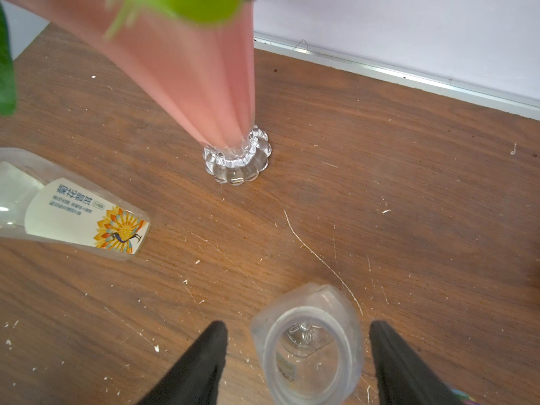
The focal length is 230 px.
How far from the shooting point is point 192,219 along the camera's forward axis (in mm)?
302

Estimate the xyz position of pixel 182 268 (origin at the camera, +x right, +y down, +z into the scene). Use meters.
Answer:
(-0.104, 0.074, 0.280)

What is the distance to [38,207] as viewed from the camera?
0.186 m

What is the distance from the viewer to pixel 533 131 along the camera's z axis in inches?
12.04

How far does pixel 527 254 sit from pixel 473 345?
0.424 ft

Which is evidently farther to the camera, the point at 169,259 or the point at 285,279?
the point at 169,259

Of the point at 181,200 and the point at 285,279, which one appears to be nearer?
the point at 285,279

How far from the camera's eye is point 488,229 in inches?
10.34

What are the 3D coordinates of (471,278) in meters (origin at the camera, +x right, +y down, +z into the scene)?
(0.235, 0.083, 0.245)

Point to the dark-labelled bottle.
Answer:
(307, 347)

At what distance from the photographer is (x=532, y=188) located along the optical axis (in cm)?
27.7

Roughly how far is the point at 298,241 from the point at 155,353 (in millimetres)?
192

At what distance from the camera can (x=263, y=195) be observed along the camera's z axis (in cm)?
30.5

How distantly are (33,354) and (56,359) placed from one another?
0.026m

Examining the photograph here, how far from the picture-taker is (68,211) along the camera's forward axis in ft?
0.671

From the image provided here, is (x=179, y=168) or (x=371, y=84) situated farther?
(x=371, y=84)

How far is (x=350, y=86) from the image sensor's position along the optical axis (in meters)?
0.360

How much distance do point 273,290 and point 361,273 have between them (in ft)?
0.343
